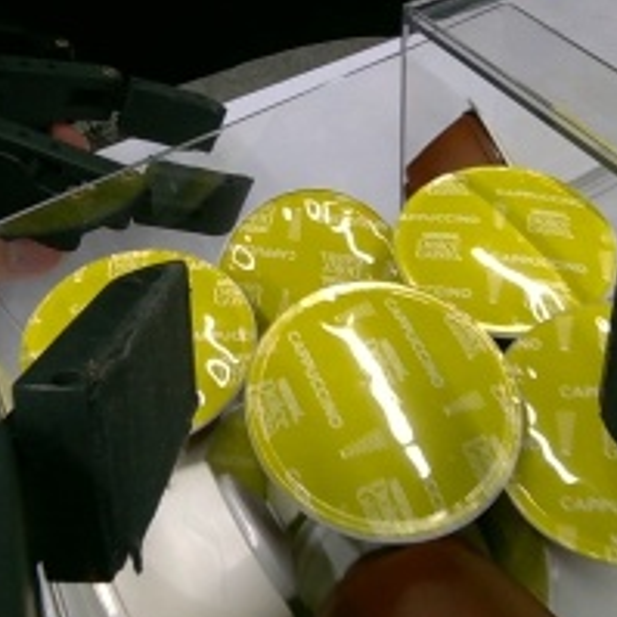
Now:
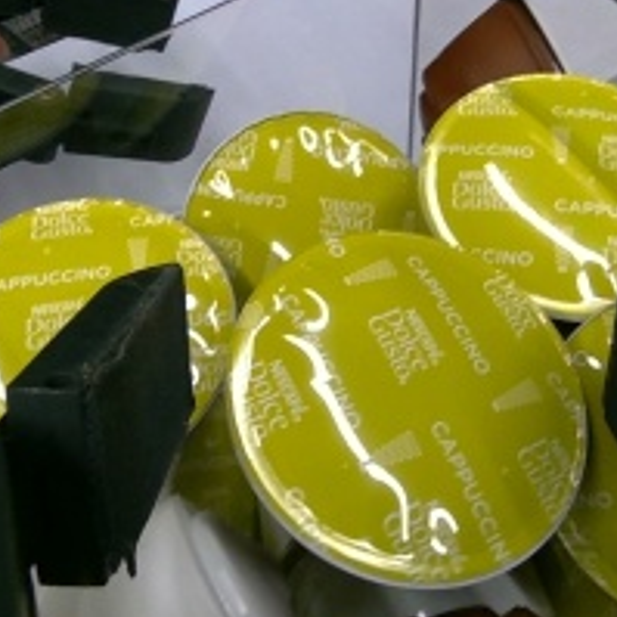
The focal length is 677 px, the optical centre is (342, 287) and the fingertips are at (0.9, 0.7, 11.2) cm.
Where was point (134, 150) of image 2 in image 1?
[187, 222]
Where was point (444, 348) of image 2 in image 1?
[409, 368]
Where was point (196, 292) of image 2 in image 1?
[224, 317]
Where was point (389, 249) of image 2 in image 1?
[371, 293]
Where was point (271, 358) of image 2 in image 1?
[278, 377]
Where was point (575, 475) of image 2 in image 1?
[508, 462]
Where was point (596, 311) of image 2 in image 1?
[527, 331]
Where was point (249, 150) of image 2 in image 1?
[269, 217]
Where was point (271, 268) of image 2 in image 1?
[283, 306]
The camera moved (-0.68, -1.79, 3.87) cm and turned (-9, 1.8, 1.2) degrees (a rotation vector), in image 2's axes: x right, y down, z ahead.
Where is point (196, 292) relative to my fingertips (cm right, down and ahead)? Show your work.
Same point in image 1: (224, 317)
Lens distortion: small
Corrected for the turn = (224, 317) rotated by (9, -1.8, -1.2) degrees = (201, 213)
Disparity in y = 213 - 292 = -79 px
Pixels from centre = 213 - 287 = -74 px
Depth = (focal length * move down - pixels from centre * move ahead) / disparity = (677 * (-1.79) - (-74) * 3.87) / (-79) = (-1211.83 - (-286.38)) / (-79) = -925.45 / (-79) = 11.7 cm
Right of the camera = (x - centre x) * depth / focal length = (196 - 342) * 11.7 / 677 = -2.5 cm
Down from the camera = (y - centre y) * depth / focal length = (292 - 287) * 11.7 / 677 = 0.1 cm
Offset = (right, down, depth) - fingertips = (-2.5, 0.1, 11.7) - (0.9, 0.7, 11.2) = (-3.4, -0.6, 0.5) cm
Between the fingers? maybe
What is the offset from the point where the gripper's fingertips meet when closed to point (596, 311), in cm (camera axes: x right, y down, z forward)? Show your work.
Same point in image 1: (527, 331)
Lens distortion: small
Corrected for the turn = (527, 331) rotated by (9, -1.8, -1.2) degrees = (504, 221)
Disparity in x = 504 - 596 = -92 px
Pixels from centre = 504 - 342 = 162 px
Depth = (focal length * move right - pixels from centre * move ahead) / disparity = (677 * (-0.68) - 162 * 3.87) / (-92) = (-460.36 - 626.94) / (-92) = -1087.3 / (-92) = 11.8 cm
Right of the camera = (x - centre x) * depth / focal length = (596 - 342) * 11.8 / 677 = 4.4 cm
Down from the camera = (y - centre y) * depth / focal length = (311 - 287) * 11.8 / 677 = 0.4 cm
Offset = (right, down, depth) - fingertips = (4.4, 0.4, 11.8) - (0.9, 0.7, 11.2) = (3.5, -0.3, 0.6) cm
Between the fingers? maybe
